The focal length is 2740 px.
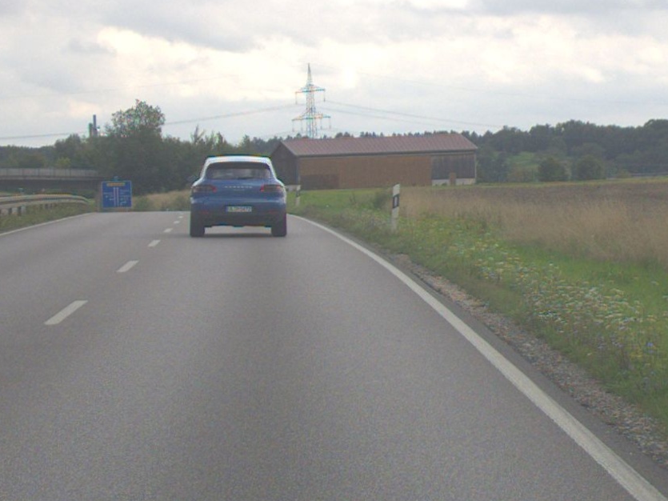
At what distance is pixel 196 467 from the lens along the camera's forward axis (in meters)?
13.3

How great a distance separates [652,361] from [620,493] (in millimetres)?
6025

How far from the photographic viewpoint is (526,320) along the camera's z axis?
25.3 meters

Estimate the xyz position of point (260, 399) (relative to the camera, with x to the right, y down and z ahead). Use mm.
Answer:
(-448, 907, 16818)

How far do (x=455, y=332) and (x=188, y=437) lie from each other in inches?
337

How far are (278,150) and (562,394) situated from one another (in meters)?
34.9

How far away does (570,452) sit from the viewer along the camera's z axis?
549 inches

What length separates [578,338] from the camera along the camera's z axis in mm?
22153

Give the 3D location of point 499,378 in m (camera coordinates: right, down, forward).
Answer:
(1.12, 0.86, 18.46)

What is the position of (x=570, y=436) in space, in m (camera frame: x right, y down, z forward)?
(1.27, 0.99, 14.69)

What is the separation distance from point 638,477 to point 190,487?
2140 mm

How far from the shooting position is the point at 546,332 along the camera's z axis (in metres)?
23.4

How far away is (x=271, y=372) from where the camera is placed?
1890cm

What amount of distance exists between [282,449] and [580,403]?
2940mm

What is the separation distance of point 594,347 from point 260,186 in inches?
1277

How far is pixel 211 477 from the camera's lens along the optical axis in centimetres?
1291

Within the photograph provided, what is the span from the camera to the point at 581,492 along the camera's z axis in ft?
40.6

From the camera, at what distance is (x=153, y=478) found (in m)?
12.7
